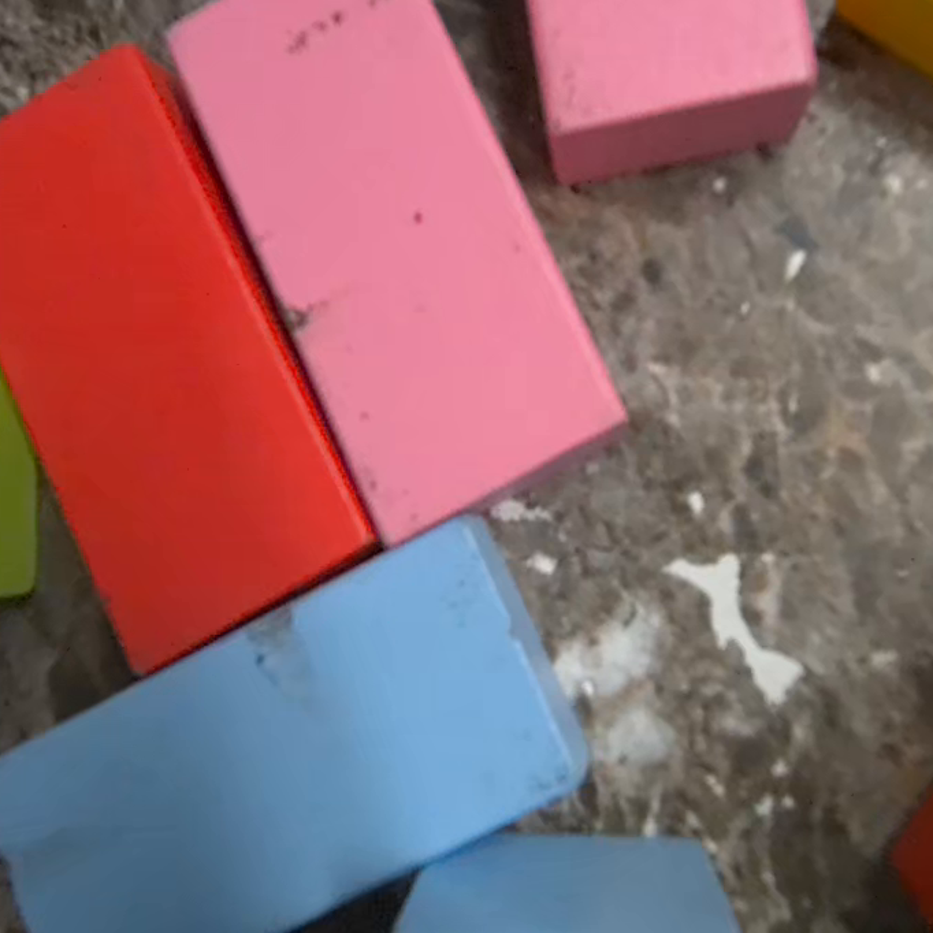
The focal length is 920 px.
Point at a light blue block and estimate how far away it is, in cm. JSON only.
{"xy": [346, 740], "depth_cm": 9.6}
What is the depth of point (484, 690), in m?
0.09
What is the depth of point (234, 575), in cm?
9.8
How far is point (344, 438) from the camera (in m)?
0.10
